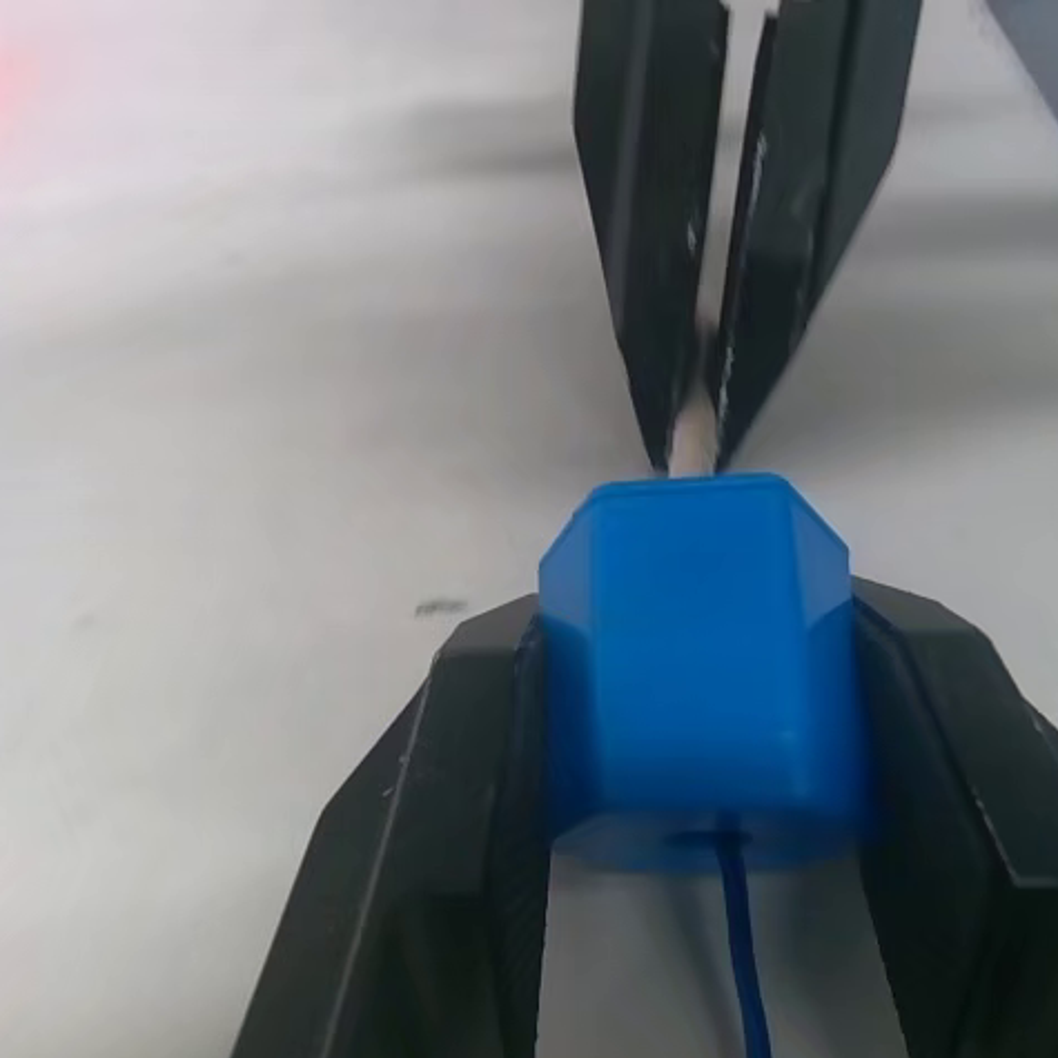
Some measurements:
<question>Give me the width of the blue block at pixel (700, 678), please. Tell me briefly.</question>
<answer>The blue block at pixel (700, 678): about 2.8 cm.</answer>
